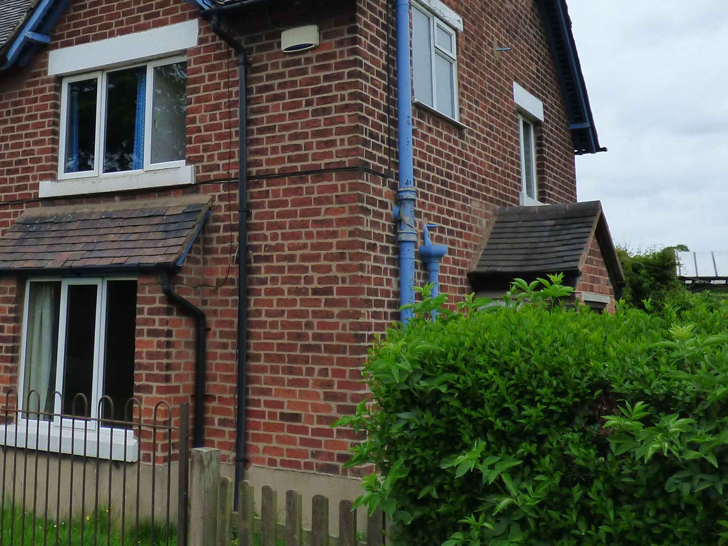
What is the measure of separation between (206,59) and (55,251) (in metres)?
2.74

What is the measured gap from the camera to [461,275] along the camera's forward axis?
35.4 feet

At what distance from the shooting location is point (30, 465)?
393 inches

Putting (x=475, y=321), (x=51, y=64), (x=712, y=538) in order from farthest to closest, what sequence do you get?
1. (x=51, y=64)
2. (x=475, y=321)
3. (x=712, y=538)

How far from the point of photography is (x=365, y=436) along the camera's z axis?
7356 mm

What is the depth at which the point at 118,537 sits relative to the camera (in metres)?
8.93

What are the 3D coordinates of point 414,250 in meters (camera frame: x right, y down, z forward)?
(0.49, -0.24, 9.34)

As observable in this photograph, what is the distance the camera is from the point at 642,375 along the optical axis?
386cm

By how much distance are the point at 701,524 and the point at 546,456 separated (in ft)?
1.96

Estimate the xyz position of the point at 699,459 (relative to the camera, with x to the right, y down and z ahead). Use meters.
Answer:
(1.24, 0.68, 3.71)

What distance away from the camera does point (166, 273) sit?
29.1ft

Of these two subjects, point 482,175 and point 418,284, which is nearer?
point 418,284

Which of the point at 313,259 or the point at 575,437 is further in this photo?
the point at 313,259

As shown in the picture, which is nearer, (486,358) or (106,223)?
(486,358)

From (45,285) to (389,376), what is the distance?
7082 millimetres

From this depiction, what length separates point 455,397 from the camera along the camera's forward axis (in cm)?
420

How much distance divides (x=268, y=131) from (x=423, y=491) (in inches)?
218

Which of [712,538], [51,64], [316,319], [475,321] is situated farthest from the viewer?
[51,64]

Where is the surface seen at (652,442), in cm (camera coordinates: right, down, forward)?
(105, 61, 361)

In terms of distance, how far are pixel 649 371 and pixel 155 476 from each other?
11.3ft

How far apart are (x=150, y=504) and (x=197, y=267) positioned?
96.2 inches

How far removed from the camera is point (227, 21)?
9337mm

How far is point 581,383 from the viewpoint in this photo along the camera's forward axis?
395 centimetres
